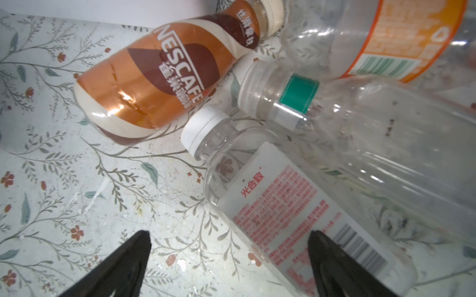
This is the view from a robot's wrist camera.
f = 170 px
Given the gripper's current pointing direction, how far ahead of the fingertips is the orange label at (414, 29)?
Approx. 0.045 m.

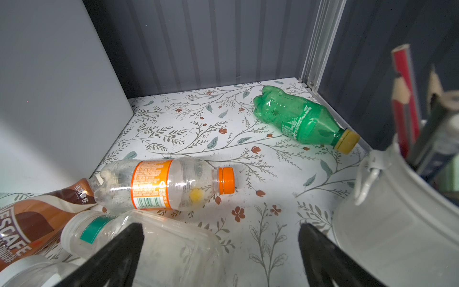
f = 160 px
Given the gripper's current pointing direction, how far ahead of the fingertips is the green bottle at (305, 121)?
Approx. 0.162 m.

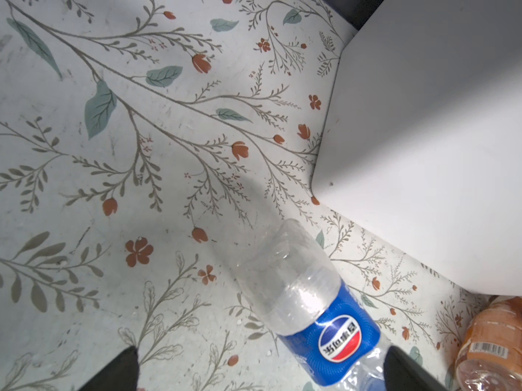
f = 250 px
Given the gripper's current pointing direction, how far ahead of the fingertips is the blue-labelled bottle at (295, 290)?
Approx. 0.045 m.

